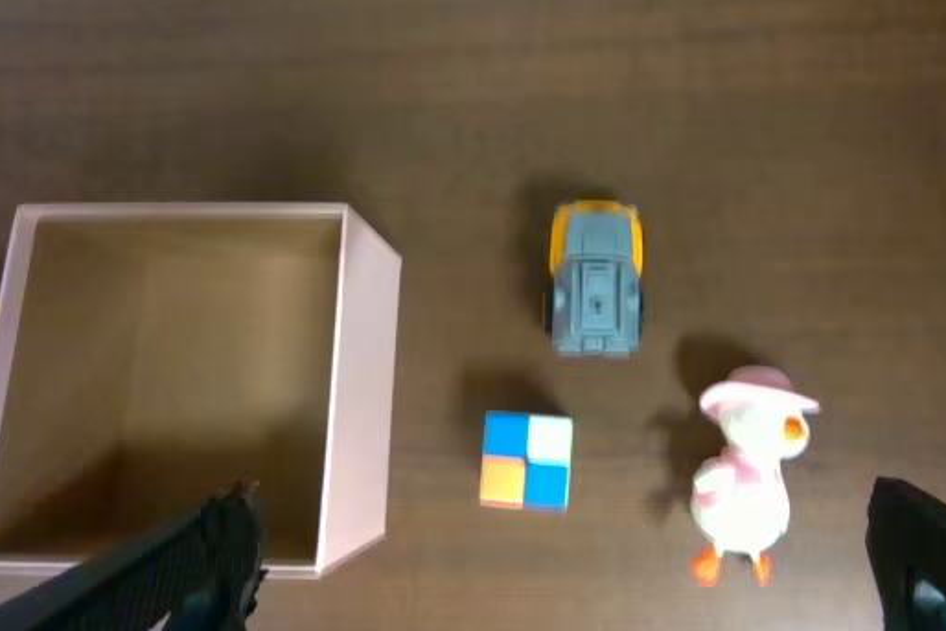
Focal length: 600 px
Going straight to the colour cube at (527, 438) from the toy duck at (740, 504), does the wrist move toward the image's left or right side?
left
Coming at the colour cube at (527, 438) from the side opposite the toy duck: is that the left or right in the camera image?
left
